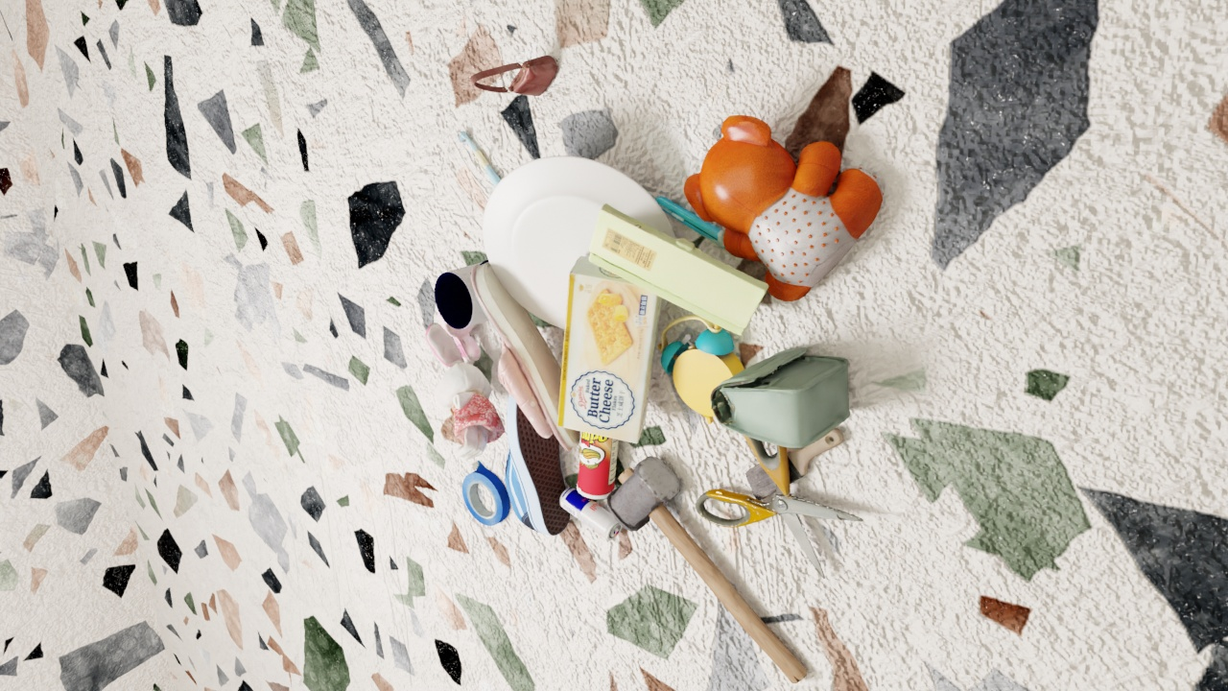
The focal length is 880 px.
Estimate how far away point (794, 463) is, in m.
0.978
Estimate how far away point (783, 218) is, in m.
0.829
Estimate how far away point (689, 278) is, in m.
0.890
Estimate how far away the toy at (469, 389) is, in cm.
124.9
